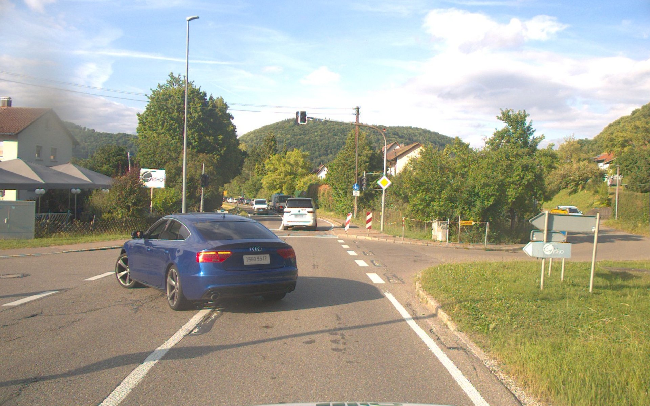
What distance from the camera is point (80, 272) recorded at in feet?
43.5

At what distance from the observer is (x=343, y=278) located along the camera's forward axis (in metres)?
11.8

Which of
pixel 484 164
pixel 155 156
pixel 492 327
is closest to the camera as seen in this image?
pixel 492 327

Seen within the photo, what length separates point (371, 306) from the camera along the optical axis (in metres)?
8.50

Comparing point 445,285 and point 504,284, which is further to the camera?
point 504,284

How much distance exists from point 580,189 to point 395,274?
62540 millimetres

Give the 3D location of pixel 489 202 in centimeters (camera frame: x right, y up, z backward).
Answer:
(756, -11, -2602)

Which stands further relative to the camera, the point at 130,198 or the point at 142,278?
the point at 130,198

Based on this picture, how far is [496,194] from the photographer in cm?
2600

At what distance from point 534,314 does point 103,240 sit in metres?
18.5

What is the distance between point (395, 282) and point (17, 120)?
160 feet

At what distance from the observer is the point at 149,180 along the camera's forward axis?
104 feet

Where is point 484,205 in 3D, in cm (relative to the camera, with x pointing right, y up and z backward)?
(738, -27, -2608)

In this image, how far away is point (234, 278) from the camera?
739cm

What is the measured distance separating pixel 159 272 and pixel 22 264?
905cm

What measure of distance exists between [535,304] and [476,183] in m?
17.9

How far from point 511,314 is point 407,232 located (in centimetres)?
2217

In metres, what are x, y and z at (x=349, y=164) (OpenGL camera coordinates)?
(1.85, 3.24, -52.73)

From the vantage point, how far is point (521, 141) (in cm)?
2821

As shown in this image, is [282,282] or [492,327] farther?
[282,282]

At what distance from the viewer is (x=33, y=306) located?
8472 mm

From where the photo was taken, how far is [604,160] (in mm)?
74807

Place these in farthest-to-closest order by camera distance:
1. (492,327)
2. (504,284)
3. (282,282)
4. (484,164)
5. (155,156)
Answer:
1. (155,156)
2. (484,164)
3. (504,284)
4. (282,282)
5. (492,327)
